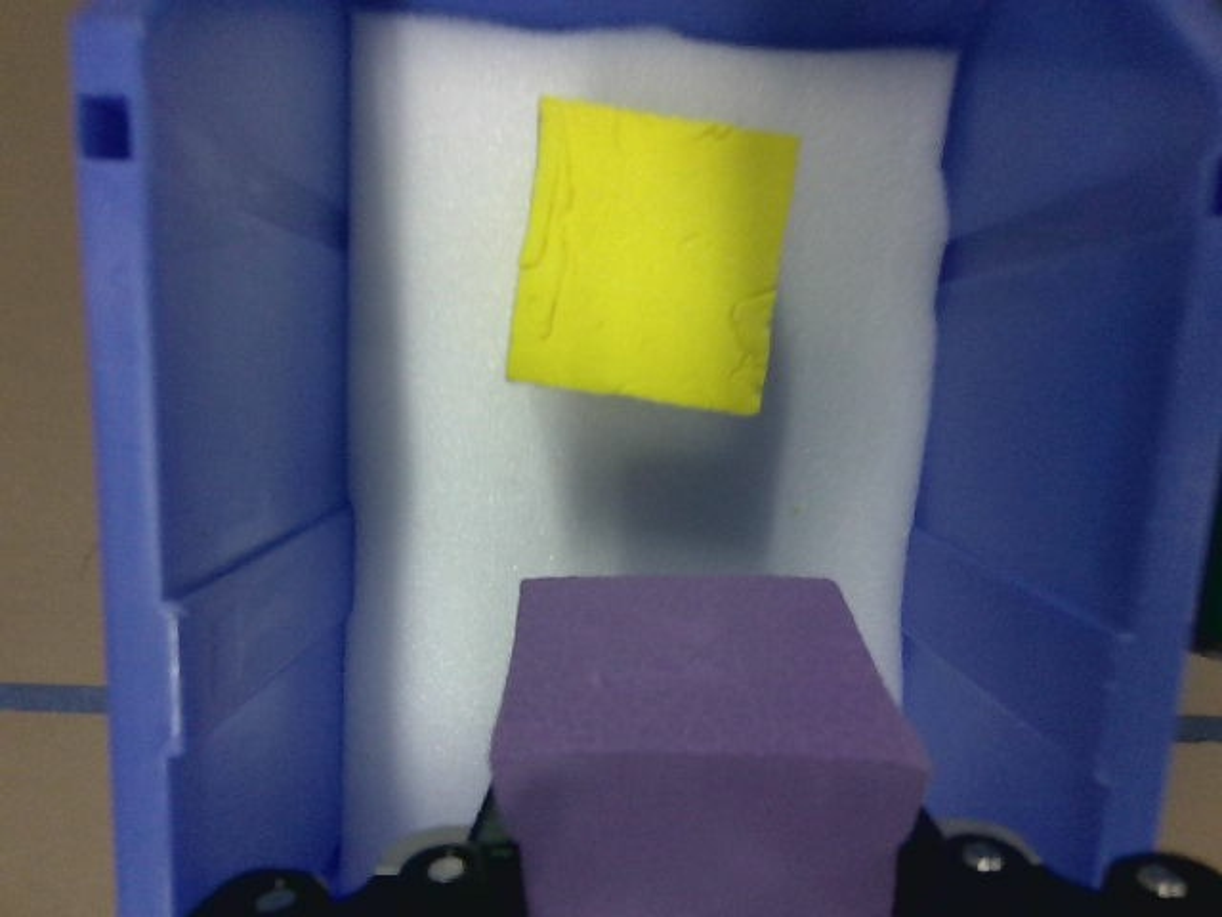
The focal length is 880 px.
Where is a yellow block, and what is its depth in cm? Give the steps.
Location: (659, 214)
Opposite edges: (630, 396), (672, 116)
Apparent span = √((672 − 630)² + (396 − 116)²) = 283 px
True span ≈ 6.1 cm
Distance from the camera = focal length × true span ÷ apparent span = 880 × 6.1 ÷ 283 = 19.0 cm
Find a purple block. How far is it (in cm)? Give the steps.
Location: (707, 753)
Opposite edges: (493, 746), (919, 746)
Apparent span = 919 − 493 = 426 px
True span ≈ 5.3 cm
Distance from the camera = focal length × true span ÷ apparent span = 880 × 5.3 ÷ 426 = 10.9 cm
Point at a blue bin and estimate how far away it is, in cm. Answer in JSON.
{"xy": [1072, 478], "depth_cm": 18.7}
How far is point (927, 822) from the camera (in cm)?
11.7
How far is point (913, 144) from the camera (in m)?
0.251
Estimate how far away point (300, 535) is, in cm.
22.3
